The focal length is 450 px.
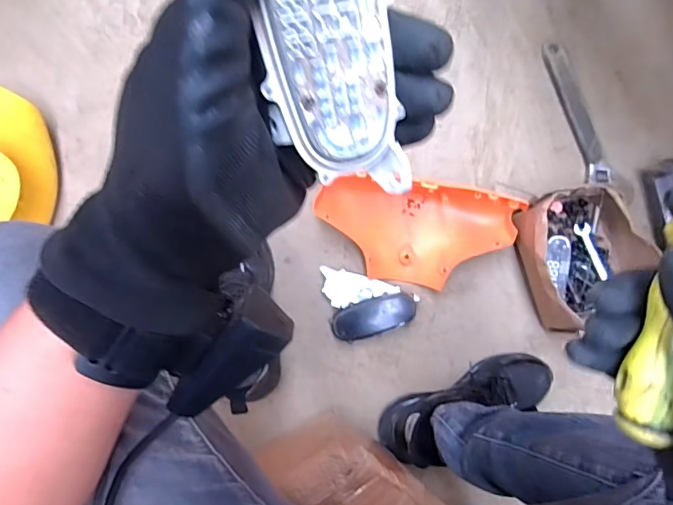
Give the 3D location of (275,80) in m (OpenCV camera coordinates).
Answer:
(-0.023, -0.065, 0.172)

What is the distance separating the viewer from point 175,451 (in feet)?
0.967

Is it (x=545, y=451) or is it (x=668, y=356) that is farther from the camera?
(x=545, y=451)

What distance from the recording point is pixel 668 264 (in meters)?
0.192

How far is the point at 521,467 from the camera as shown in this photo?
474mm

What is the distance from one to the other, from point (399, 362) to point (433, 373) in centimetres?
6.0

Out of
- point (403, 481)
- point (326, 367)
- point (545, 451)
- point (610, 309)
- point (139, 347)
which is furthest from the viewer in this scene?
point (326, 367)

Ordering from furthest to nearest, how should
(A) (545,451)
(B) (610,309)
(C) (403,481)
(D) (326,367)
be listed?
(D) (326,367)
(C) (403,481)
(A) (545,451)
(B) (610,309)

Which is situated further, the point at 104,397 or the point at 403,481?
the point at 403,481

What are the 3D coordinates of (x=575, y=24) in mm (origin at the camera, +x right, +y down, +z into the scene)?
(397, -379, 737)

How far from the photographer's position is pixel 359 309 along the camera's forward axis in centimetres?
68.4

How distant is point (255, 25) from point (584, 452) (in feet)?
1.479

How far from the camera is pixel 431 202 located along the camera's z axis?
719mm

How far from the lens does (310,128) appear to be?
0.174 meters

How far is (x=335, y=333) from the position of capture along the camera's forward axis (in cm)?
67.9

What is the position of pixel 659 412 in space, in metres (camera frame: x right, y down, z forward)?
(0.147, 0.073, 0.200)

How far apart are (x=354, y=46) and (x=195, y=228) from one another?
92 mm

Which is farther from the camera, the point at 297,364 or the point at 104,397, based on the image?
the point at 297,364

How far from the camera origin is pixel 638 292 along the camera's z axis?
0.702 ft

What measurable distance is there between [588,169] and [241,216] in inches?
28.12

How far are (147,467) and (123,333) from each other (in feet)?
0.509

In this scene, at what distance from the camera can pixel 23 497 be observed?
0.621ft

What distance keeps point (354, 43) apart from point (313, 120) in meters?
0.033
